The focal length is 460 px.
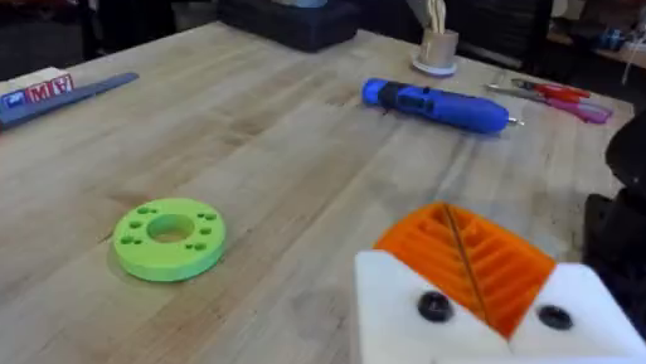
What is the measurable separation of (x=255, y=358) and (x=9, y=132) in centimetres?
39.8

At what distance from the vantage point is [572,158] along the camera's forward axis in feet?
2.019

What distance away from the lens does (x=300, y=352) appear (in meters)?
0.324

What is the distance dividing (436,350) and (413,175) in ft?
1.474

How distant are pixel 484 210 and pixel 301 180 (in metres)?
0.201

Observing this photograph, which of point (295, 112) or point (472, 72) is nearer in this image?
point (295, 112)

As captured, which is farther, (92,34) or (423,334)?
(92,34)

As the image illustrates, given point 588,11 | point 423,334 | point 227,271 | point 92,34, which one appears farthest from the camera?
point 92,34

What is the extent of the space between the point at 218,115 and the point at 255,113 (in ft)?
0.155

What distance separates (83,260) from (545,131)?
0.619 meters

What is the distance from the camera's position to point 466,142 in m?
0.615

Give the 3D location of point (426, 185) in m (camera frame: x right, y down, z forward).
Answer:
(0.118, 0.004, 0.519)

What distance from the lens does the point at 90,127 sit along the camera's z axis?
54.2 centimetres

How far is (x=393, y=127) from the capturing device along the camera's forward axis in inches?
24.79

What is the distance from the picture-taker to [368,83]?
0.667 metres

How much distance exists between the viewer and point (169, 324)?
0.331 metres

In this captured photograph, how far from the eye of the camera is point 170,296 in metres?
0.353

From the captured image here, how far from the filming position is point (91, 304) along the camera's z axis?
1.112 ft

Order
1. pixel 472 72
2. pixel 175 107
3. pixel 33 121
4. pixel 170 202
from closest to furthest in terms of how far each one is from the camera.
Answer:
pixel 170 202, pixel 33 121, pixel 175 107, pixel 472 72

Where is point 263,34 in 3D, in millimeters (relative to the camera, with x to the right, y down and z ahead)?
(-110, -274, 865)

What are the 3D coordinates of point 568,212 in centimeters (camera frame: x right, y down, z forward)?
(27.6, 3.4, 50.8)

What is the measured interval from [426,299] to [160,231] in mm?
337

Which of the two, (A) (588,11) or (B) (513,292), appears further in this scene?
(A) (588,11)
